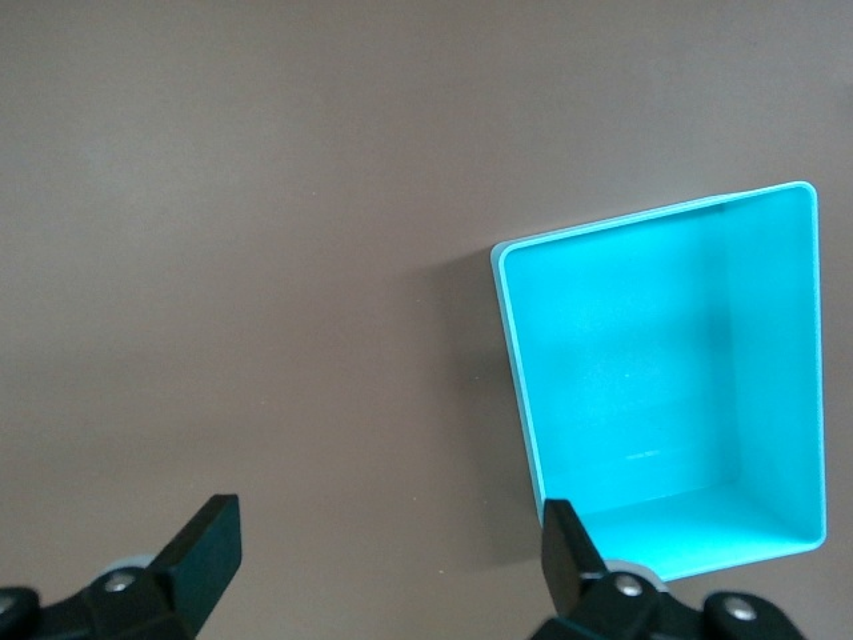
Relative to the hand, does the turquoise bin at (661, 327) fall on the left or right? right
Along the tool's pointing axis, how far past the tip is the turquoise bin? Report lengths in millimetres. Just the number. 342
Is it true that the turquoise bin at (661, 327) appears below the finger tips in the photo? no
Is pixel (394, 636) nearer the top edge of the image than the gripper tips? no
